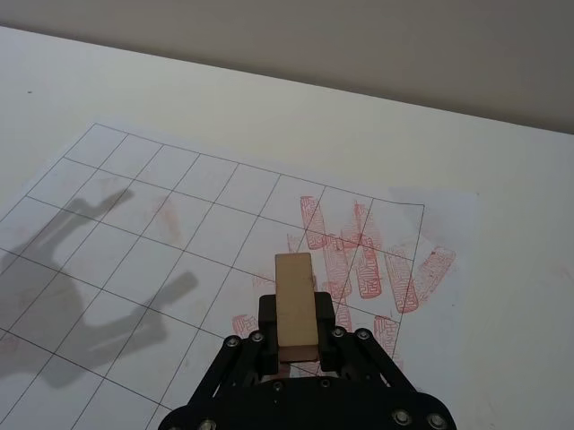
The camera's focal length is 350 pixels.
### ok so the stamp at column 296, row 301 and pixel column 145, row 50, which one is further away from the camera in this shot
It's pixel column 145, row 50.

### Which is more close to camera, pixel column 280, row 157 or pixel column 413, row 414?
That's pixel column 413, row 414.

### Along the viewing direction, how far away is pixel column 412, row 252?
8.5 inches or so.

